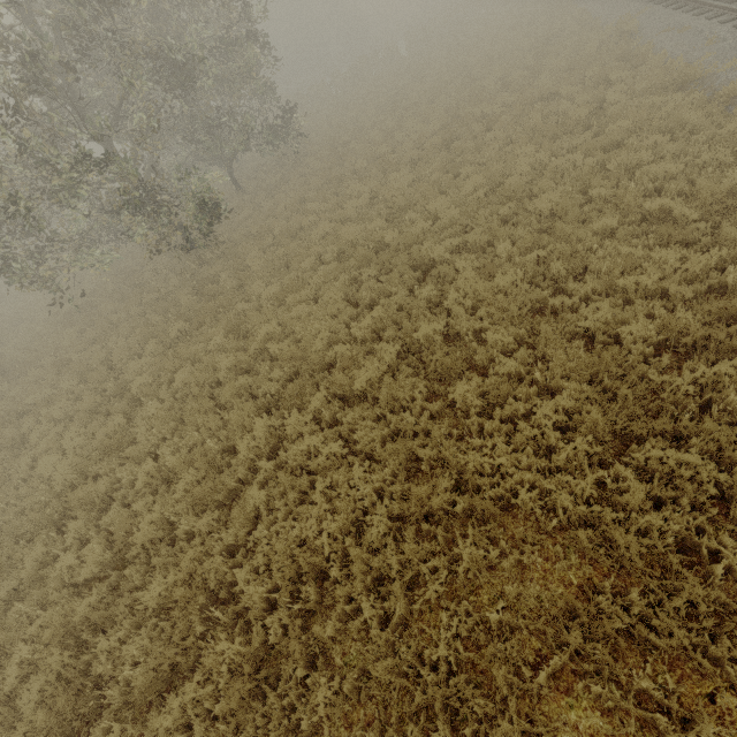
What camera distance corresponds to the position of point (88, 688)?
5094mm

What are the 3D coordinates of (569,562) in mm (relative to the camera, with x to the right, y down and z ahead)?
(2352, 2271, 4312)

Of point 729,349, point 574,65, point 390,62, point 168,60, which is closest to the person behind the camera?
point 729,349

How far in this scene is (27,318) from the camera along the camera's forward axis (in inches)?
765

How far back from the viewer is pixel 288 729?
4.22 metres

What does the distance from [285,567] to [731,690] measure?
485cm

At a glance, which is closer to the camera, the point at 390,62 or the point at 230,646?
the point at 230,646

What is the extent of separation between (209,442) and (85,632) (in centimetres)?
344

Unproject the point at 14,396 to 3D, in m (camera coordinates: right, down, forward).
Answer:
(-12.04, 0.96, 12.53)

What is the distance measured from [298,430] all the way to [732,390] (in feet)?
21.2

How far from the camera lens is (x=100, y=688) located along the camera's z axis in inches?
215

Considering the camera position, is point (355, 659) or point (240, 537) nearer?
point (355, 659)

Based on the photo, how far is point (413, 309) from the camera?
8.30 metres

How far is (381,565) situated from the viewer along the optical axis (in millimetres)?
4961

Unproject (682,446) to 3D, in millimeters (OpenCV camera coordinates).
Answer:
(4065, 1007, 4773)

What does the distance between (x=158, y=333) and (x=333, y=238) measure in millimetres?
6594

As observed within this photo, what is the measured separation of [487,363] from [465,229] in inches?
190

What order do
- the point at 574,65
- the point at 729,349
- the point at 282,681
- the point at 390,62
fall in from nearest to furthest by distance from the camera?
the point at 282,681 → the point at 729,349 → the point at 574,65 → the point at 390,62

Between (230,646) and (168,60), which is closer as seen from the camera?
(230,646)

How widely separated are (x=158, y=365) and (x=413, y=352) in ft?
24.5

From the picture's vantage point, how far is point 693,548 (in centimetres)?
414

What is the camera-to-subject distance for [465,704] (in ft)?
12.3

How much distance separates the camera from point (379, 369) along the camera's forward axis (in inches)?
293
